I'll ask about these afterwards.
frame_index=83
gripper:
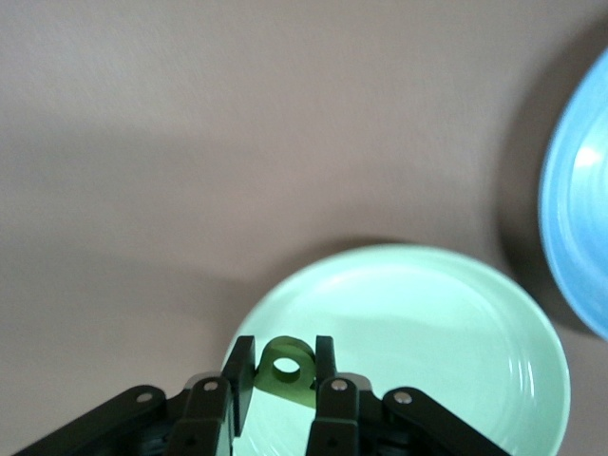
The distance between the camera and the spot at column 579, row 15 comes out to 186mm.
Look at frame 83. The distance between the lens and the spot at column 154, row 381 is 240mm.
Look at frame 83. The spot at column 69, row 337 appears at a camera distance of 235mm.
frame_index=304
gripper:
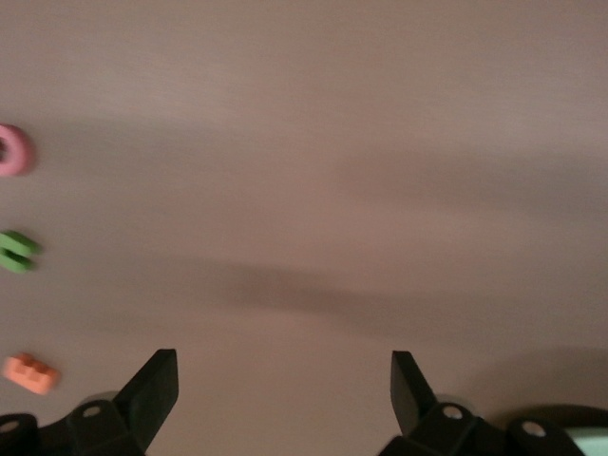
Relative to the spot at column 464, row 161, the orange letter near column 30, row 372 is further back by 63mm.
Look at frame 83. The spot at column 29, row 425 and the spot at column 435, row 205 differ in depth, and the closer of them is the spot at column 435, row 205.
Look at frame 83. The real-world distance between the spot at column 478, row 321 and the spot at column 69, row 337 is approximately 256mm.
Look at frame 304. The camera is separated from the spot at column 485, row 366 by 240mm.
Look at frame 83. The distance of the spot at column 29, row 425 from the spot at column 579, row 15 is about 414mm.
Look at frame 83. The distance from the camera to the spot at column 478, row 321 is 218mm.
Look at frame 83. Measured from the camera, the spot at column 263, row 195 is 211mm away.
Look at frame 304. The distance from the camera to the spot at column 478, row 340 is 236mm.
